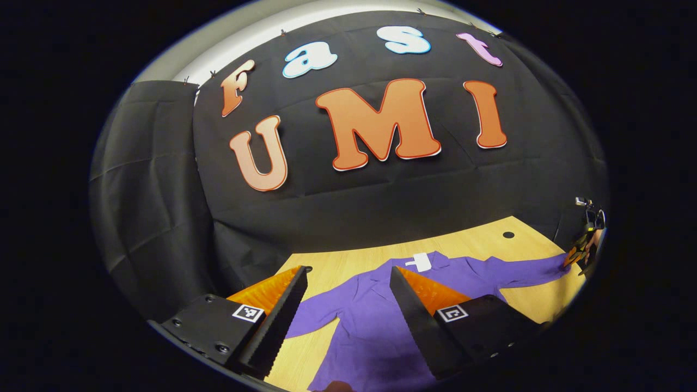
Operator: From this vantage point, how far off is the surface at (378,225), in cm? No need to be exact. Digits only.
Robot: 67
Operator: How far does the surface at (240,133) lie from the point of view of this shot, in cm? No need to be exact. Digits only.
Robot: 61
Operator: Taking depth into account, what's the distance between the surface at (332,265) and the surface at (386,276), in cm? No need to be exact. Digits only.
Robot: 25
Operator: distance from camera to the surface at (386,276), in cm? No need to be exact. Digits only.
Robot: 52
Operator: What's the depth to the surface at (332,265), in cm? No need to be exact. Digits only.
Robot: 67
